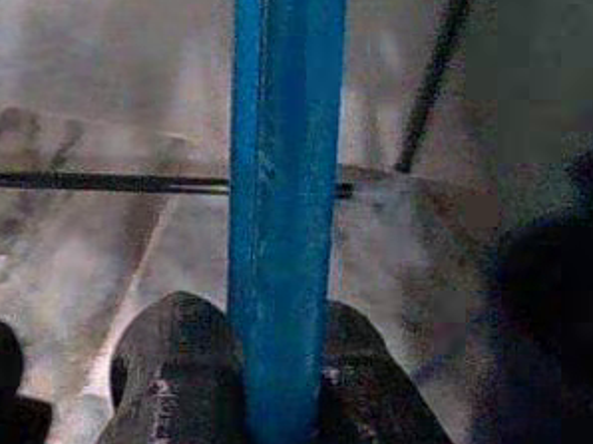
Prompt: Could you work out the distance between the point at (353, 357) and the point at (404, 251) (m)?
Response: ~0.770 meters

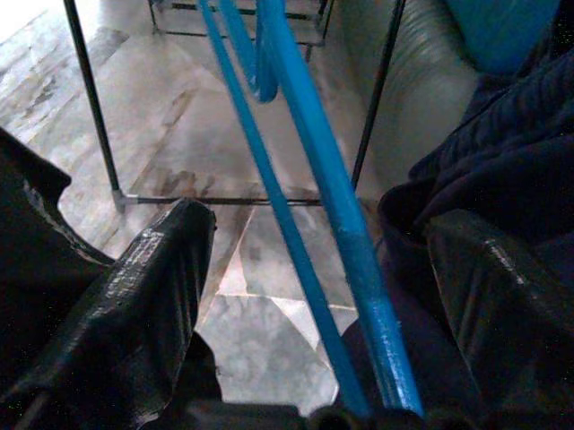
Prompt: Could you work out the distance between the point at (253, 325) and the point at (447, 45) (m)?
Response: ~0.605 meters

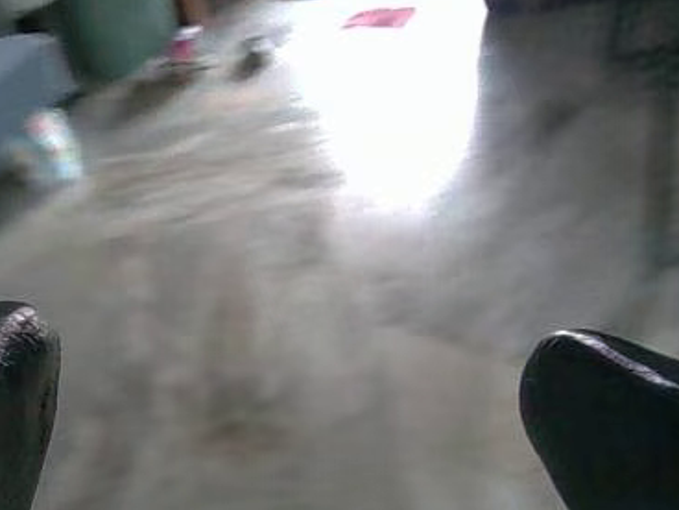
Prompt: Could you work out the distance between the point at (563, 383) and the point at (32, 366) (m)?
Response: ~0.066 meters

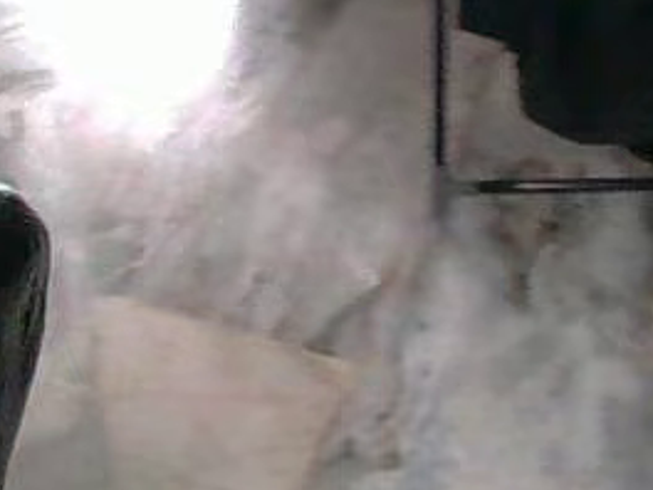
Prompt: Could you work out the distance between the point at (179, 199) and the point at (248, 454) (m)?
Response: ~0.403 meters

